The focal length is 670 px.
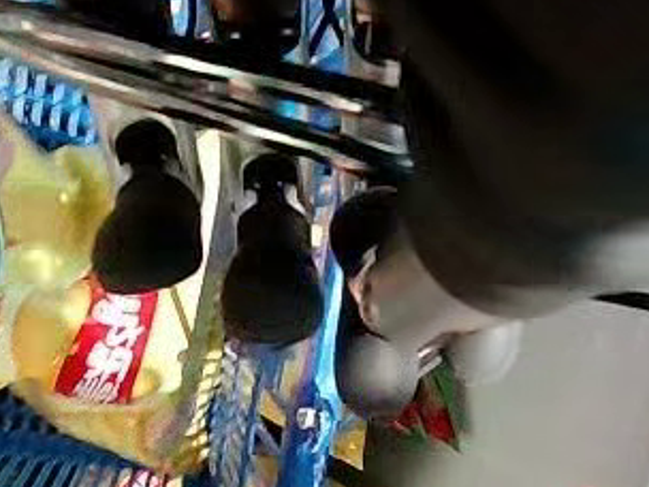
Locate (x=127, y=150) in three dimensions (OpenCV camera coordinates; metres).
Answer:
(-0.041, -0.019, 0.142)

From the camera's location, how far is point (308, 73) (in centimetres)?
10.4

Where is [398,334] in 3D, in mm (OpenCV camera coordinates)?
(12, 15, 110)

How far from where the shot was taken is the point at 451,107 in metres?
0.066

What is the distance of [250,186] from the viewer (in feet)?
0.510

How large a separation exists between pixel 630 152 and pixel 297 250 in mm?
85

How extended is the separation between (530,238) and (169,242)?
77 millimetres

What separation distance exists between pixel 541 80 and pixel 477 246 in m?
0.024

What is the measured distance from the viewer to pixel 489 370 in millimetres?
127

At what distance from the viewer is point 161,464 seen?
0.349m

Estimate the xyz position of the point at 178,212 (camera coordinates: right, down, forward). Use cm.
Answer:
(-2.9, -0.6, 13.3)

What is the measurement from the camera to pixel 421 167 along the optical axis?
0.077 m

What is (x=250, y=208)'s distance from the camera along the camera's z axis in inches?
5.97

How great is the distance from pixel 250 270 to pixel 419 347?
1.42 inches

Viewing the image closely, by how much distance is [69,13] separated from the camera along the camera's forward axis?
0.097 meters

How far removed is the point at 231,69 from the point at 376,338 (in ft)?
0.176

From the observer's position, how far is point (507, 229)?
7.2 centimetres
